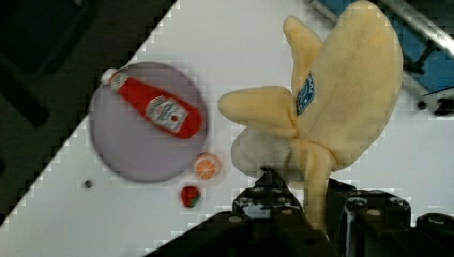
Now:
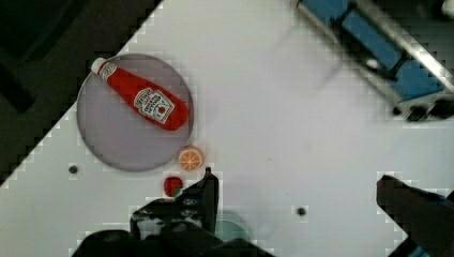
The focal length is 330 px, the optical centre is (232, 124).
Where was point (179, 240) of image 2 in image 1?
on the gripper
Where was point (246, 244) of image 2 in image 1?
on the gripper
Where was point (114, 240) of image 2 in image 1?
on the gripper
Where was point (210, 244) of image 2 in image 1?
on the gripper
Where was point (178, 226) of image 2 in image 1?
on the gripper
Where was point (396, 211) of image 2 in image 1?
on the gripper
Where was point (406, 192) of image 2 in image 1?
on the gripper
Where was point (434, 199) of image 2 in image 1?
on the gripper
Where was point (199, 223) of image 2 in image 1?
on the gripper
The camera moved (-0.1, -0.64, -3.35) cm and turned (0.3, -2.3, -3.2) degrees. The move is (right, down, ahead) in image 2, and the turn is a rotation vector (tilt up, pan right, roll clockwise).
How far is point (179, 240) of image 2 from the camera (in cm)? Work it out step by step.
Match in image 1: it moves with the camera, so can't triangulate
Estimated depth ≈ 9.6 cm
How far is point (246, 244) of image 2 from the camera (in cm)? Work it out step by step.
Match in image 1: it moves with the camera, so can't triangulate
Estimated depth ≈ 8.6 cm
